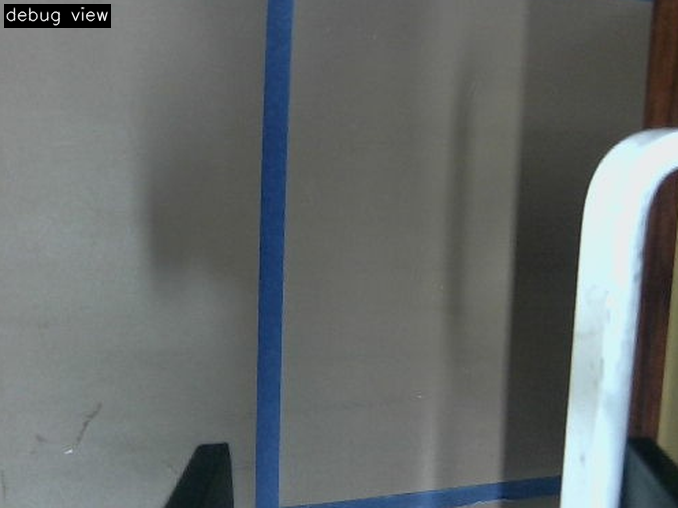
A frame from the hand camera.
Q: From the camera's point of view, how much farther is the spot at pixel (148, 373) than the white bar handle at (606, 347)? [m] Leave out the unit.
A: 0.128
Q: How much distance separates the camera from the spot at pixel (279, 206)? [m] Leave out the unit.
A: 0.259
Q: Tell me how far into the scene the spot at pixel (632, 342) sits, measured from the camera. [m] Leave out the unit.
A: 0.131
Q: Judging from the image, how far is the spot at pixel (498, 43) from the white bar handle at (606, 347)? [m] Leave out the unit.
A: 0.178
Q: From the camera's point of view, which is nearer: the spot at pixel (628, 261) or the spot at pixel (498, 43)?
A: spot at pixel (628, 261)
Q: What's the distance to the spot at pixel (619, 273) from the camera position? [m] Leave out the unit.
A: 0.128
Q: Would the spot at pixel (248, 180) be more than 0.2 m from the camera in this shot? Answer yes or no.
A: Yes
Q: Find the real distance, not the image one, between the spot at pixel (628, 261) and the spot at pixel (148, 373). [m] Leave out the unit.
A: 0.194
